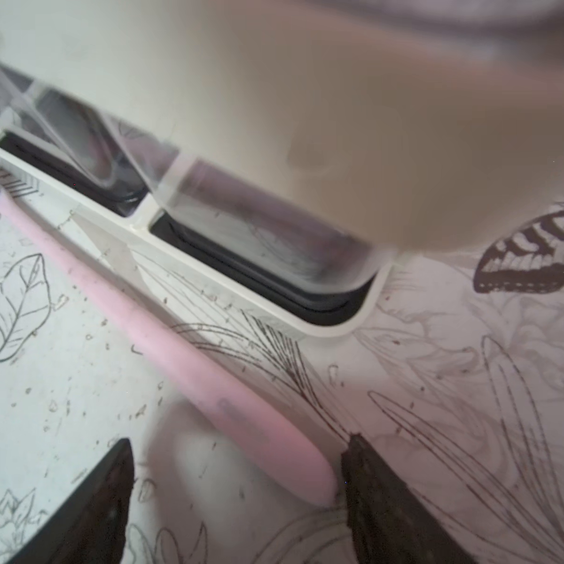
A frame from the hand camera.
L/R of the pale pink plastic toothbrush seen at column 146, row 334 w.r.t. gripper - left
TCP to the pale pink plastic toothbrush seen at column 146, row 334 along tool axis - 3 centimetres
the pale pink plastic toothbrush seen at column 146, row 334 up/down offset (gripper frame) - up 2 centimetres
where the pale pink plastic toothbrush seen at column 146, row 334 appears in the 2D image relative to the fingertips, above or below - above
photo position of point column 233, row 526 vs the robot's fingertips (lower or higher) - lower
